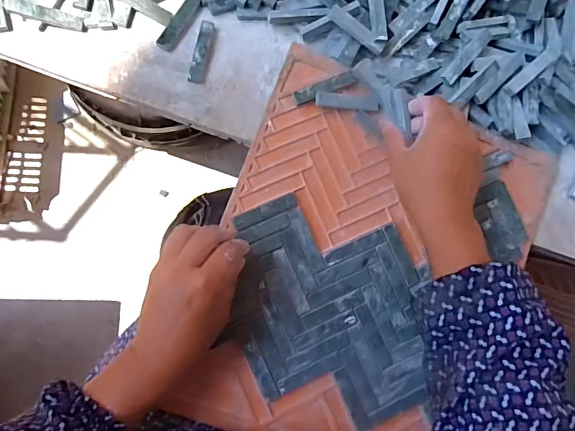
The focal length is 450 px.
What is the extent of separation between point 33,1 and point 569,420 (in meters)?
0.530

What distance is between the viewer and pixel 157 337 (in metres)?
0.338

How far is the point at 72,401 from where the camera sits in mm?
321

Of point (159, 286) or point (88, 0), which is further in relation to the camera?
point (88, 0)

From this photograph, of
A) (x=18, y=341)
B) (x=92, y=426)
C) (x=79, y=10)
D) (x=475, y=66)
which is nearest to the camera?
(x=92, y=426)

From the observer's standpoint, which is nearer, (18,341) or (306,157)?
(306,157)

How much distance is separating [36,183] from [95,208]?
4.46 inches

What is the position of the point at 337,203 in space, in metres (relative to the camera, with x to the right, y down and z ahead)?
(0.048, -0.012, 0.439)

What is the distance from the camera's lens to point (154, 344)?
337mm

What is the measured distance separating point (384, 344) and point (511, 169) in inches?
8.63

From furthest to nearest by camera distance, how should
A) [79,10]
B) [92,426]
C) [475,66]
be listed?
[475,66] > [79,10] > [92,426]

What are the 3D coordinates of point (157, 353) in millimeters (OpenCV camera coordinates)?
(-98, 103, 335)

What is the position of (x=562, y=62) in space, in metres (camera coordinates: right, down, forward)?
(0.279, -0.156, 0.469)

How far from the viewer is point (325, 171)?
0.438m

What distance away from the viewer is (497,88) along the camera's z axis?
1.483 ft

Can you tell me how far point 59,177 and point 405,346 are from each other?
0.695 metres

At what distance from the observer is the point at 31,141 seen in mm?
813

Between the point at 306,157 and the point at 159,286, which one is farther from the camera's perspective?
the point at 306,157

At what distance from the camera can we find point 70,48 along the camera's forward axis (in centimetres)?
40.3

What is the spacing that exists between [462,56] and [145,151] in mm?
619

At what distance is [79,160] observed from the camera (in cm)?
83.6

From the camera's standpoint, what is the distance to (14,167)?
792 mm

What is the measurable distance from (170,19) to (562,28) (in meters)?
0.407
